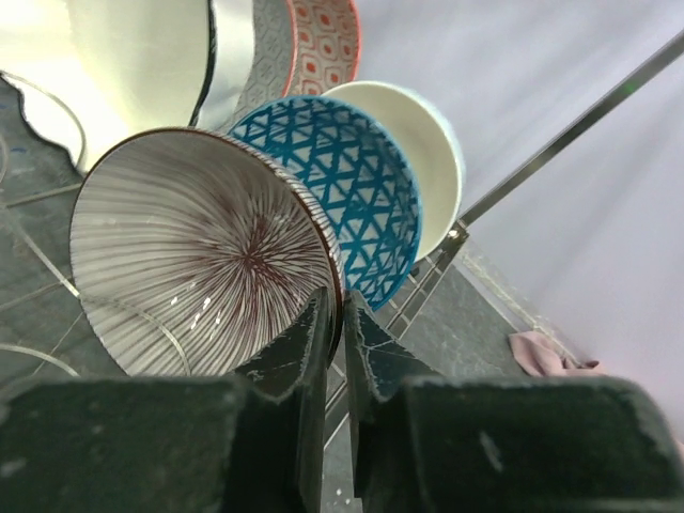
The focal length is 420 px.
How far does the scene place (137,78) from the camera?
8.66 inches

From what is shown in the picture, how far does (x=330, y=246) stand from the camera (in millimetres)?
128

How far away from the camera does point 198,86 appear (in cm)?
21.1

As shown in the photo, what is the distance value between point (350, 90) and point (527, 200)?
24.8 cm

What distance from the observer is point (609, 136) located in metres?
0.366

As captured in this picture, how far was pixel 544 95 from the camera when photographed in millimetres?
364

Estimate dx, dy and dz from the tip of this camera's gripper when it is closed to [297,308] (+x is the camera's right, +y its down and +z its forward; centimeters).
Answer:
(-1.6, 0.3, 1.9)

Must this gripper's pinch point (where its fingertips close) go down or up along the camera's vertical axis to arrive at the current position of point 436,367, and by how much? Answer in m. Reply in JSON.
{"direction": "down", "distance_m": 0.075}

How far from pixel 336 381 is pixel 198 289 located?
13.5 cm

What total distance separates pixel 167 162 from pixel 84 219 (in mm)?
41

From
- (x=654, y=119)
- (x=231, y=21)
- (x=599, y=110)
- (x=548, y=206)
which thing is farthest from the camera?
(x=548, y=206)

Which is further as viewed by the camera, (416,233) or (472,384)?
(416,233)

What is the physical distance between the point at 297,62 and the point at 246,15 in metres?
0.192

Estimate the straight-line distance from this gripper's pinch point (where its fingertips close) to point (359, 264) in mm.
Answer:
70

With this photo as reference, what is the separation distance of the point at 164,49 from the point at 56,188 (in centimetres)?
10.2

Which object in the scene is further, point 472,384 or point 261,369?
point 261,369

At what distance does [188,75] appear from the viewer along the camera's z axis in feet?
0.694

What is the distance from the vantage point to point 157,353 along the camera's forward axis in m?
0.174

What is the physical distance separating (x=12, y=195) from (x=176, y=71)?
0.363 feet

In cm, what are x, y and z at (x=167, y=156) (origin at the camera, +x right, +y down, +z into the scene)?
(-6.3, -3.6, 14.9)

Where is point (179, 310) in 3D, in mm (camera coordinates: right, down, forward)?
(-70, 23, 179)

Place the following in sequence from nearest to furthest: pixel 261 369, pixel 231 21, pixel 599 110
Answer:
pixel 261 369 < pixel 231 21 < pixel 599 110

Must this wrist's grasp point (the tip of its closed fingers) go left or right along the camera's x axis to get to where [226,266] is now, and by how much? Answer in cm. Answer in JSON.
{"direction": "left", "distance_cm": 4.8}

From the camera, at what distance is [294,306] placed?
169 mm

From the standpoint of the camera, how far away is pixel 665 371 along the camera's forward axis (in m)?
0.448

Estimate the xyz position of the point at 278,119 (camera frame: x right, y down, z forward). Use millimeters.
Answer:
(-32, -70, 209)
